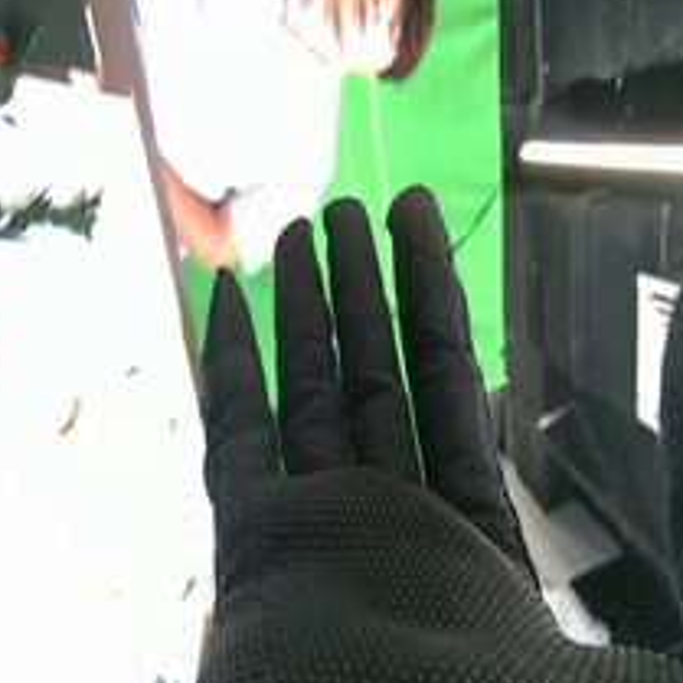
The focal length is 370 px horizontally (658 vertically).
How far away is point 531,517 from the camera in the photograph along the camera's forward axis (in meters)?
3.056

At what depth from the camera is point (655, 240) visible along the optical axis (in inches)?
67.44

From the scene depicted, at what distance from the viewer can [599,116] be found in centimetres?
201.7

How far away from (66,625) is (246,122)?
70.6 centimetres

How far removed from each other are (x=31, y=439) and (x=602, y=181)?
94.42 inches

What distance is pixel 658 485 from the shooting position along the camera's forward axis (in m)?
2.091

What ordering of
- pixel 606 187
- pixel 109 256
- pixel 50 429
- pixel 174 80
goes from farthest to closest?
1. pixel 606 187
2. pixel 174 80
3. pixel 109 256
4. pixel 50 429

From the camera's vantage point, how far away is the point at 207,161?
31.67 inches

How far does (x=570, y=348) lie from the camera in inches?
88.18

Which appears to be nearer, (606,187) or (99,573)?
(99,573)

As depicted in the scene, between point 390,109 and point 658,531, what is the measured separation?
7.130 feet

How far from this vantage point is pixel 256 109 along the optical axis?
0.799 m

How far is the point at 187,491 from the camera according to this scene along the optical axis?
0.381 m

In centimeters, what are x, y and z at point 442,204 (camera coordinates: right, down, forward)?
(38.7, -29.5, 140.2)

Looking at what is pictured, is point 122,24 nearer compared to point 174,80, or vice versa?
point 122,24

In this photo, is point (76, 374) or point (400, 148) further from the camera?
point (400, 148)

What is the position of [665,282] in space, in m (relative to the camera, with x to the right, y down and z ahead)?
(1.500, -0.154, 1.685)

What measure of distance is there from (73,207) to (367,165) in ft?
3.744

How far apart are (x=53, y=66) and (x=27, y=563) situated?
0.630ft

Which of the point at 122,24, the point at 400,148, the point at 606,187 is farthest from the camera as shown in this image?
the point at 606,187

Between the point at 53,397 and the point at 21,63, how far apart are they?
11.3cm

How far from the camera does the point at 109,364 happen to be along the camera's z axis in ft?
0.883

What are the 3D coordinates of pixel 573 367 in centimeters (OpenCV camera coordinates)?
(142.9, 9.0, 225.0)
